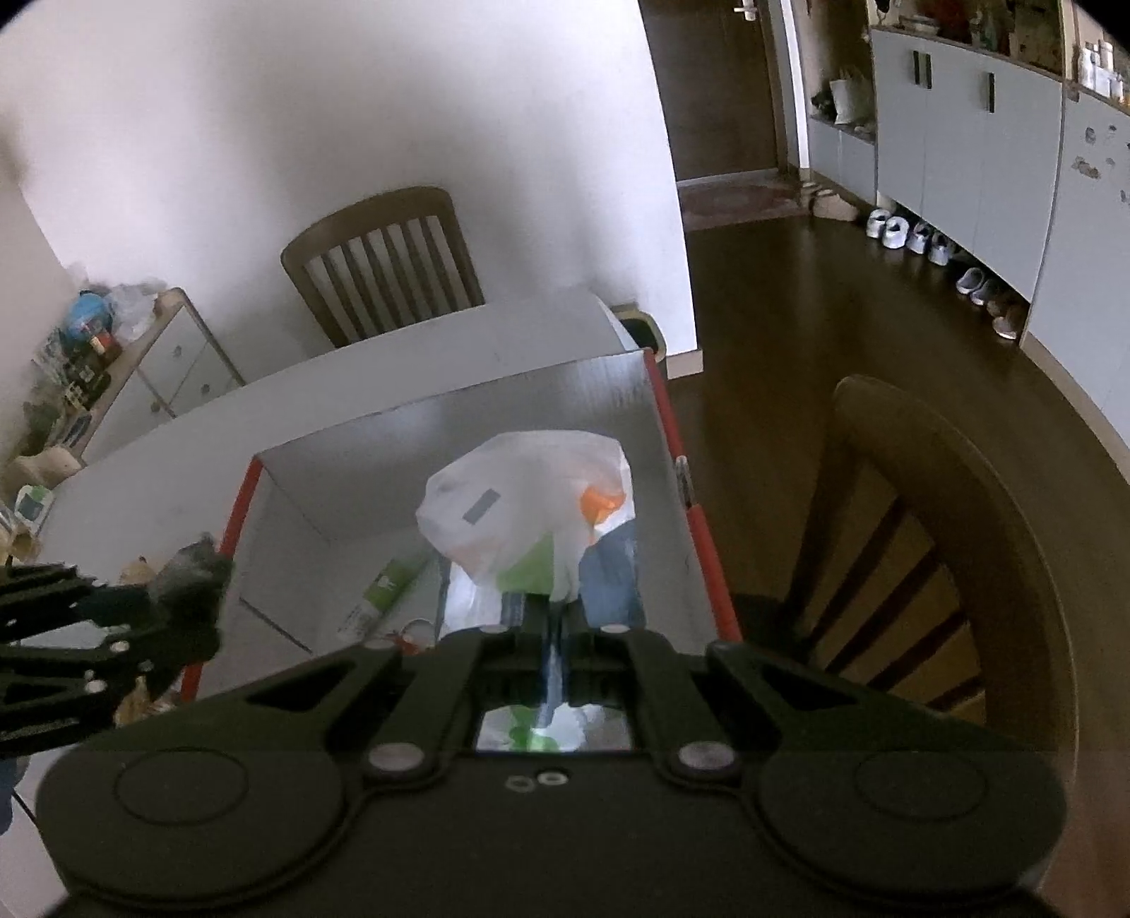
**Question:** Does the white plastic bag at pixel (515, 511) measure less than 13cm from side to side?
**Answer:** yes

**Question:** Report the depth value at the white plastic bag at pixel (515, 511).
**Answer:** 14.2cm

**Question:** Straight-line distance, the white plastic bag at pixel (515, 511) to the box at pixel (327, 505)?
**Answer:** 28.3cm

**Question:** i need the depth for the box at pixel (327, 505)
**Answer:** 37.4cm

